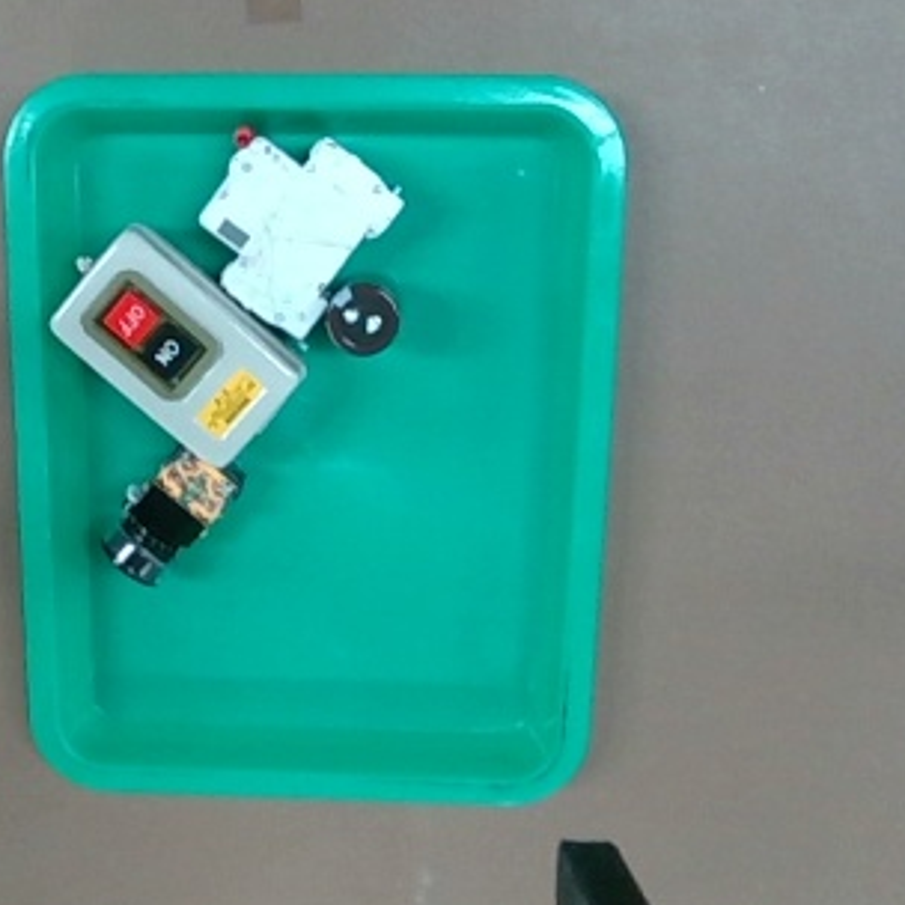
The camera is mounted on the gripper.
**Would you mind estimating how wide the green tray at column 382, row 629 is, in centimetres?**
Approx. 26.0 centimetres.

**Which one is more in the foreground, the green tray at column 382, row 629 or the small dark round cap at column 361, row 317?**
The small dark round cap.

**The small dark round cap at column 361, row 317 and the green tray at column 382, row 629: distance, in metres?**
Approx. 0.165 metres.

